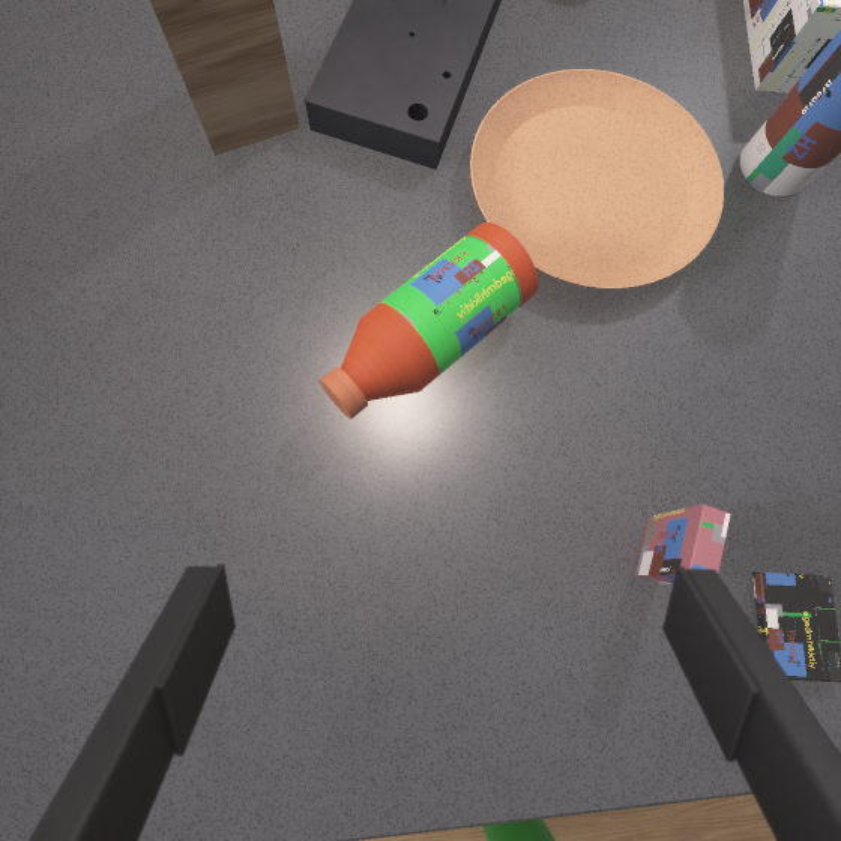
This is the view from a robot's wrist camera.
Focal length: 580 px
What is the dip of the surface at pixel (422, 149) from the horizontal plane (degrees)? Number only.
90
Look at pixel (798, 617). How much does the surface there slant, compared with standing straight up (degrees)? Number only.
90
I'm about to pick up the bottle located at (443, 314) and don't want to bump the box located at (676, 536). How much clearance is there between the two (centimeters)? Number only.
15.1
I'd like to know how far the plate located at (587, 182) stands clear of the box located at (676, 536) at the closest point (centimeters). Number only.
14.9
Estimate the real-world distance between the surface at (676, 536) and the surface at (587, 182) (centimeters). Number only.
26.0
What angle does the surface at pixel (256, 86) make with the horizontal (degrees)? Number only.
90
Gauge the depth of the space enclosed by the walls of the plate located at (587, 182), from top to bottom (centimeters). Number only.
1.5
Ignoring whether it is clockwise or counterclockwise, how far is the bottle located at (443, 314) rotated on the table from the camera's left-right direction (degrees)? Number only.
42
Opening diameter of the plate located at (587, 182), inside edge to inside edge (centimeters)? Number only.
17.8
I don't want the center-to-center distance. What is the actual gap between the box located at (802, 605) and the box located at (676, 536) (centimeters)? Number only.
5.4
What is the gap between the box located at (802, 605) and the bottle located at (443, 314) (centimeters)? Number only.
21.8
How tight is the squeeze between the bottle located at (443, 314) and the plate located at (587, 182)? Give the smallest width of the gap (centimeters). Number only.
1.4
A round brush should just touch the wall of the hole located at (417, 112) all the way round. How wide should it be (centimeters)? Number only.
1.5
